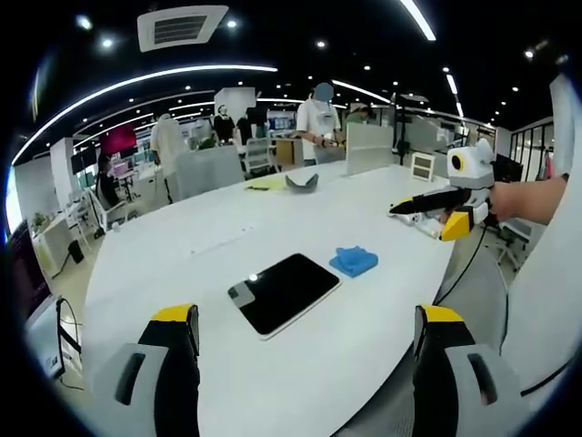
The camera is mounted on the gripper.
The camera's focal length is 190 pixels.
Q1. What's the range from the camera to the white table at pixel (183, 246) (cm)?
A1. 57.9cm

Q2. Distance between the yellow sheet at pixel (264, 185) and the small crumpled blue cloth at pixel (355, 261) please
(in cm)
A2. 80.3cm

Q3. Tell me: the yellow sheet or the small crumpled blue cloth, which is nearer the camera?
A3. the small crumpled blue cloth

Q4. How wide is the small crumpled blue cloth where the fingers would close on it (cm)?
A4. 10.1cm

